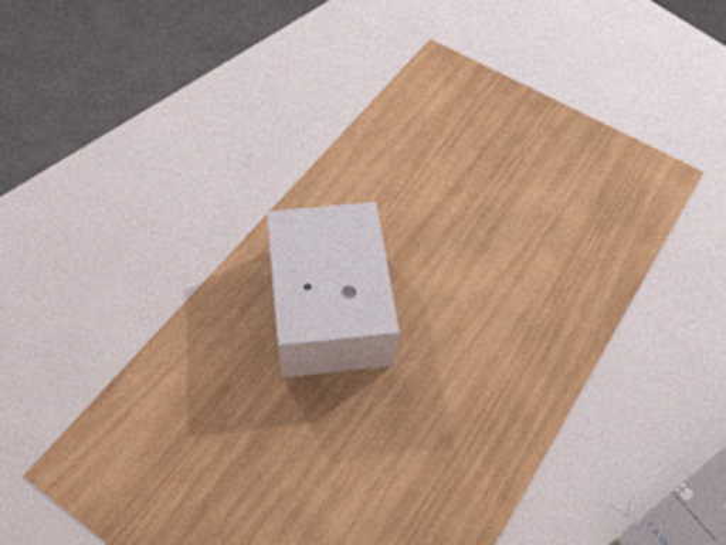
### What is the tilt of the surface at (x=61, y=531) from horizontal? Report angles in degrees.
0

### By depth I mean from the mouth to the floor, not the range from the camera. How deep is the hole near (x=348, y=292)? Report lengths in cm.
0.3

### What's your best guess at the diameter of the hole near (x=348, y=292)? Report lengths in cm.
0.8

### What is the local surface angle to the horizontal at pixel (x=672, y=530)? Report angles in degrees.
0

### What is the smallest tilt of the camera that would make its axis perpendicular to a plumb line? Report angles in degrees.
59

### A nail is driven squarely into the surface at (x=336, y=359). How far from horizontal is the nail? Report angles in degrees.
0

